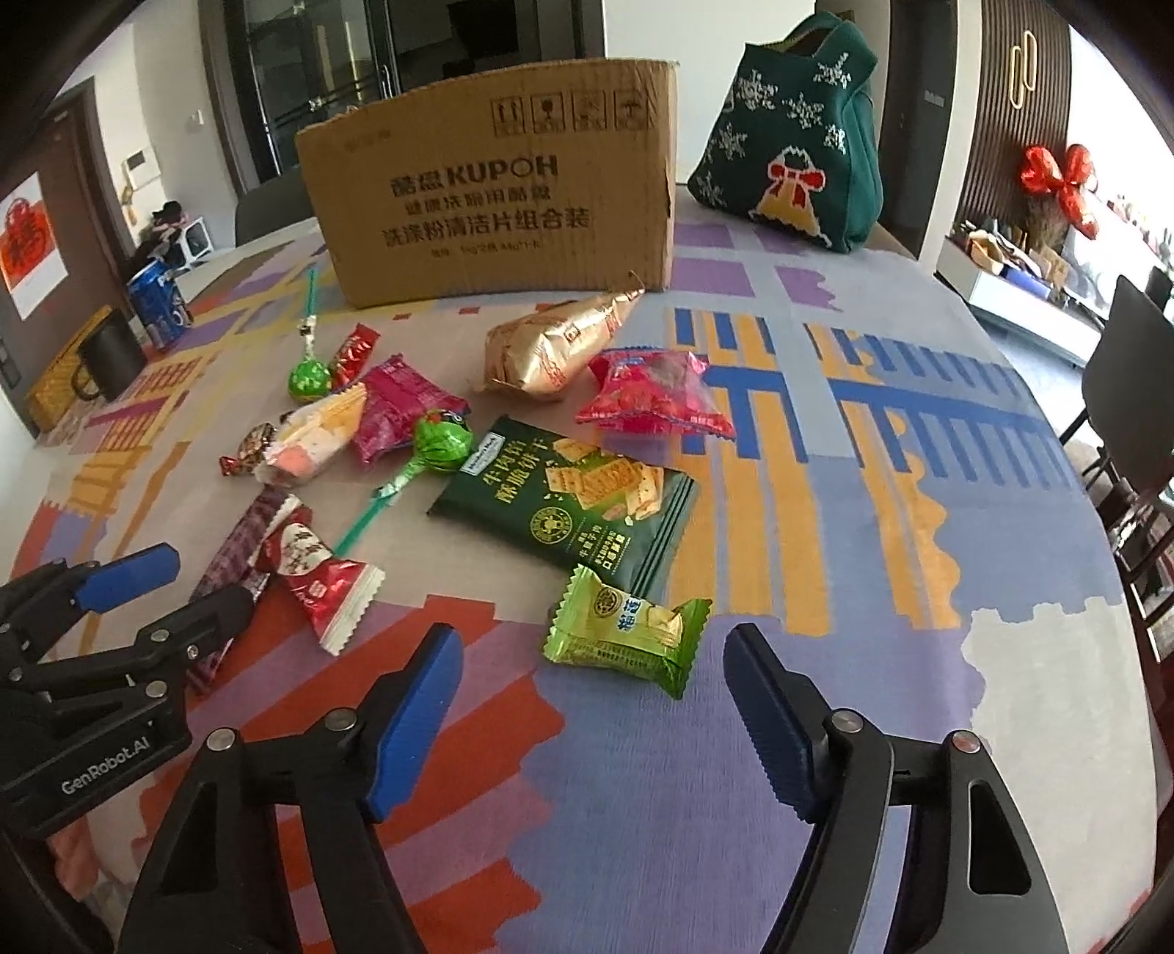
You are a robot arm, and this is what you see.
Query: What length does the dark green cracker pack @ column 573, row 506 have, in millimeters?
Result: 83 mm.
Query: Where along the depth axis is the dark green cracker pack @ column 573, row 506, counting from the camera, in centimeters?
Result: 15.5 cm.
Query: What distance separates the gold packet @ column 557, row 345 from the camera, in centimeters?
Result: 16.7 cm.
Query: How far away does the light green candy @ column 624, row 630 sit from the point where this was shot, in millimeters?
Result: 124 mm.
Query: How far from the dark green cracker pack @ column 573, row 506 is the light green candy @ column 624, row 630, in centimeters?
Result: 4.9 cm.
